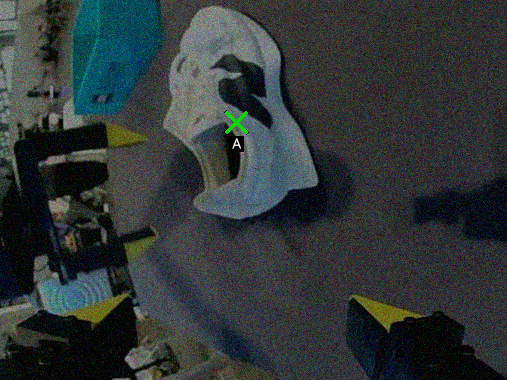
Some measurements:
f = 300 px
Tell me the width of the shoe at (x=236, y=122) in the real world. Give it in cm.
13.2 cm.
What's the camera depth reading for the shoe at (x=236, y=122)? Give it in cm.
27.1 cm.
